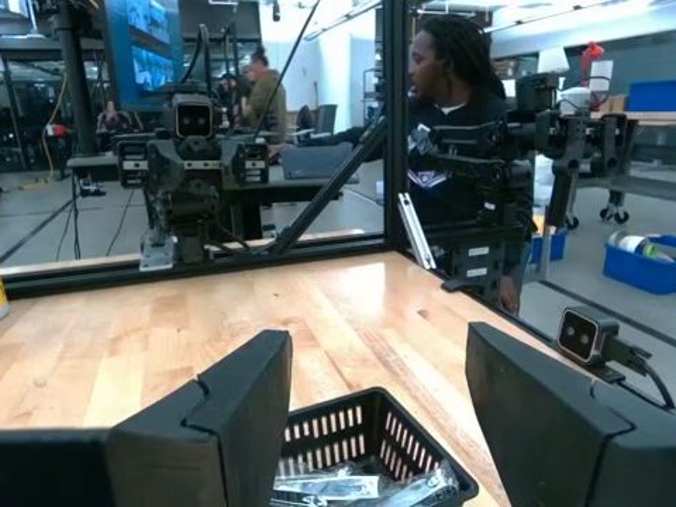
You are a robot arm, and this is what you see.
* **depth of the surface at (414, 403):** 41.0 cm
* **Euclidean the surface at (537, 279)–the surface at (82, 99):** 259.2 cm
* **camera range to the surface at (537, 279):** 284.7 cm
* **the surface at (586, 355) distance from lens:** 44.4 cm
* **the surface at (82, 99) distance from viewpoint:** 122.4 cm
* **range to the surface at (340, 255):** 81.1 cm
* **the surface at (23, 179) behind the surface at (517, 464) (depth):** 469.8 cm
